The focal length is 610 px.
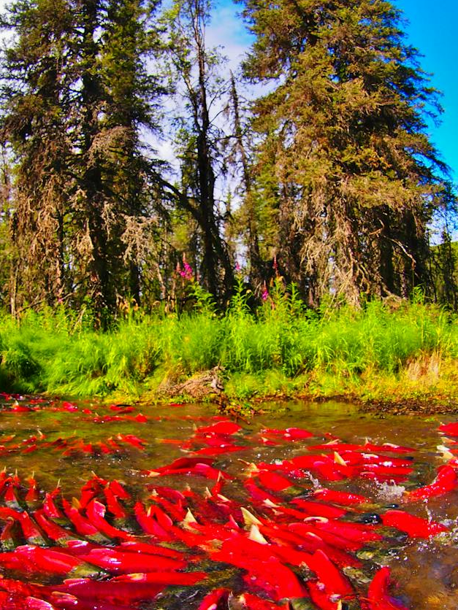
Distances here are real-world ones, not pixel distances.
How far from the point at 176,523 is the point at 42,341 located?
9727 mm

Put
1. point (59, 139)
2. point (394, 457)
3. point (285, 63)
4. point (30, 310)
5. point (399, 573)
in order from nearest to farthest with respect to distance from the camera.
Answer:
point (399, 573)
point (394, 457)
point (30, 310)
point (59, 139)
point (285, 63)

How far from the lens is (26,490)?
16.0 feet

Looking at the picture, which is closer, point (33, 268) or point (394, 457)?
point (394, 457)

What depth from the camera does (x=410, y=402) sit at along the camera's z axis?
9033 millimetres

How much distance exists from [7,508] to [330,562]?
7.62 feet

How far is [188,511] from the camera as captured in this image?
13.5 feet

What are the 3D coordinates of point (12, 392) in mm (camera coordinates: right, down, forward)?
(-4328, 1737, 12074)

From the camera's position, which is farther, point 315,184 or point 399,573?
point 315,184

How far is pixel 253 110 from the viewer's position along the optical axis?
23670 millimetres

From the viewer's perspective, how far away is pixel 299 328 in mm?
12444

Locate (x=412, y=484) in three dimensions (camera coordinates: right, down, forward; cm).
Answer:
(146, 143, 483)

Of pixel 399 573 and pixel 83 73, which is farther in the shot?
pixel 83 73

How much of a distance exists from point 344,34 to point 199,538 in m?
19.8

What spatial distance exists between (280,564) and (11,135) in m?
18.7

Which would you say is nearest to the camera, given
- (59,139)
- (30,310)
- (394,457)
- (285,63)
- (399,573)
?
(399,573)

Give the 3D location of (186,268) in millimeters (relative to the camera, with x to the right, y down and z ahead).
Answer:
(-1127, -991, 16169)

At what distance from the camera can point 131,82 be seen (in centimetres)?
2035

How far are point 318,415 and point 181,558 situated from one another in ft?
18.7

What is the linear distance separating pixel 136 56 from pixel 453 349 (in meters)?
15.3

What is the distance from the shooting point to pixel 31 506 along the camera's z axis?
14.6 ft

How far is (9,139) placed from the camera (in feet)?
63.0

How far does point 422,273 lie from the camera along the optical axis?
2007 centimetres
